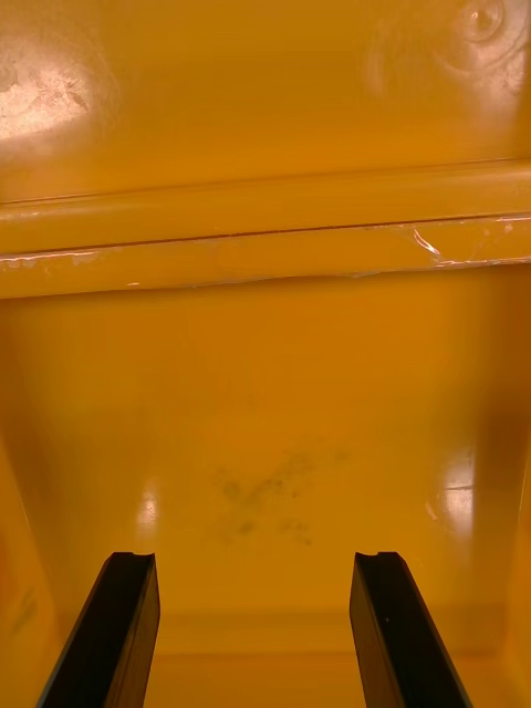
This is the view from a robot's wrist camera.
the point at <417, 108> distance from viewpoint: 18.8 centimetres
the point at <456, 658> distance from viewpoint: 29.0 centimetres
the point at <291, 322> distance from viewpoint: 22.1 centimetres
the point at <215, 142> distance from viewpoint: 19.5 centimetres
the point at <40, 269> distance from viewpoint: 15.3 centimetres
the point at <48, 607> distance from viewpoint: 28.8 centimetres
